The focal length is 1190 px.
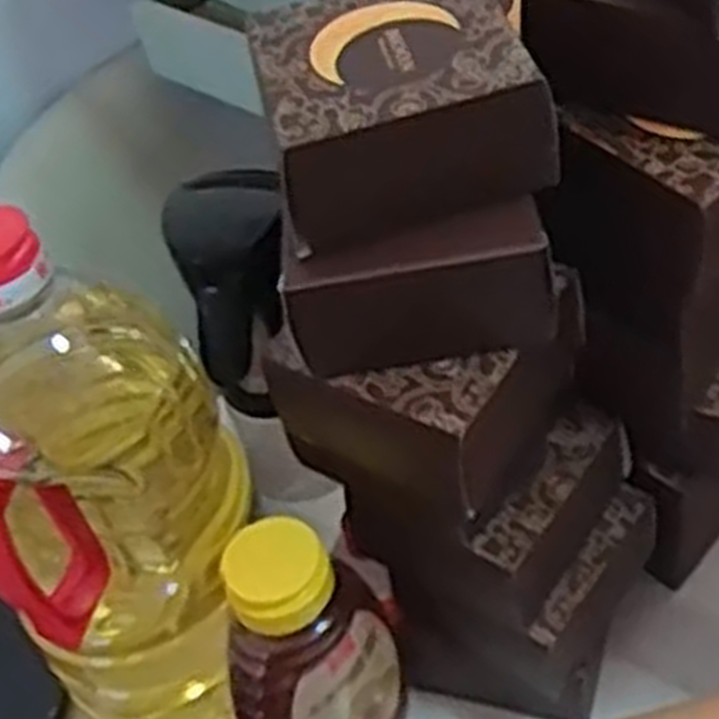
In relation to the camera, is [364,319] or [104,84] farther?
[104,84]

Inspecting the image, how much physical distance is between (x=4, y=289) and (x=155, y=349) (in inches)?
3.33

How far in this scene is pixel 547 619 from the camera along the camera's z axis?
0.50m

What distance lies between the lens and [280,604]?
467 millimetres

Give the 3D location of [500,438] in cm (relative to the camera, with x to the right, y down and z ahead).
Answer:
(5.3, 2.9, 45.1)

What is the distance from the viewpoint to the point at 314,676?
490mm

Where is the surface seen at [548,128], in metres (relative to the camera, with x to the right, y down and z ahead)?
(0.062, -0.076, 0.380)

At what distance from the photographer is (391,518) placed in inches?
20.37

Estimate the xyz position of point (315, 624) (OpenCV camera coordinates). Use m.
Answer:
(-0.016, 0.102, 0.482)

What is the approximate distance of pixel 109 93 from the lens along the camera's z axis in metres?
0.84

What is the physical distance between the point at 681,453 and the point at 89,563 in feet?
0.82

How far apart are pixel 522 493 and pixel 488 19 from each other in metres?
0.20

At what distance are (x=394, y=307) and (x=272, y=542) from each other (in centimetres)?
12.1

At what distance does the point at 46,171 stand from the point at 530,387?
50.6 cm

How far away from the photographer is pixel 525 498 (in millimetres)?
487

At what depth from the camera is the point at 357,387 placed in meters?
0.42

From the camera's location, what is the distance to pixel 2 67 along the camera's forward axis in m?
0.83

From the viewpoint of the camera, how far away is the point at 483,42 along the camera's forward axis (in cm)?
38.4

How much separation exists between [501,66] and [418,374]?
11.2 cm
